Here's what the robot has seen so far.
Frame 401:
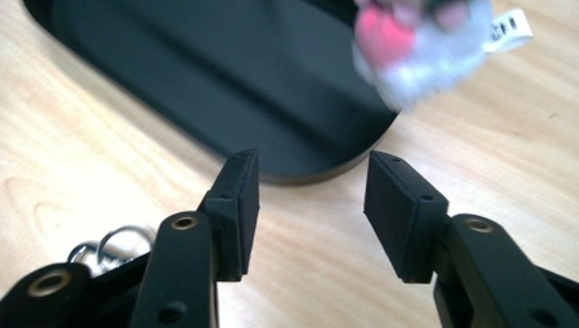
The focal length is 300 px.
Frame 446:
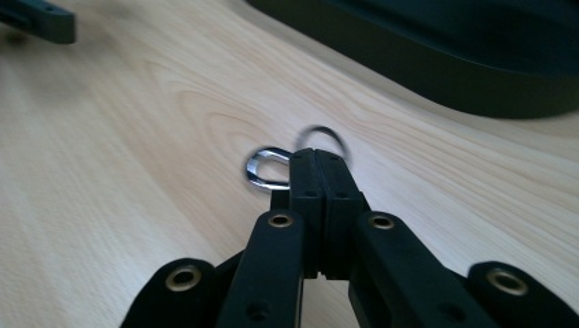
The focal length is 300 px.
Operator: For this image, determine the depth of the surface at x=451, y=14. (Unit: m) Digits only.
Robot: 0.206
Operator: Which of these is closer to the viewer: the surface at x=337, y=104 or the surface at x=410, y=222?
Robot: surface at x=410, y=222
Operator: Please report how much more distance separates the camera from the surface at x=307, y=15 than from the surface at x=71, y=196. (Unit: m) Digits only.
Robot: 0.044
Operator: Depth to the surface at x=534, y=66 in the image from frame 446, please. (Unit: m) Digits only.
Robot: 0.173
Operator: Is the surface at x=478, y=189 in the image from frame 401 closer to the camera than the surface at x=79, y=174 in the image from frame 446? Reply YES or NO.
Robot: NO
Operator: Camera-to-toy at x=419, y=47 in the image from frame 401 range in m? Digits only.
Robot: 0.125
